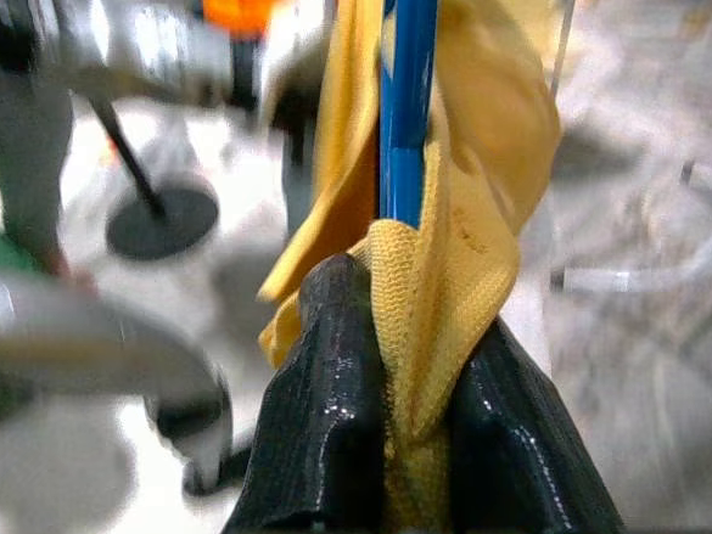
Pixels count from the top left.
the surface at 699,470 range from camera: 0.84 m
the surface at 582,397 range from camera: 0.92 m
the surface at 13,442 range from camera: 0.96 m
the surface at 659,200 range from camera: 1.18 m
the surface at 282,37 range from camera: 0.30 m
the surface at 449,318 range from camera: 0.06 m
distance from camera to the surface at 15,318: 0.39 m
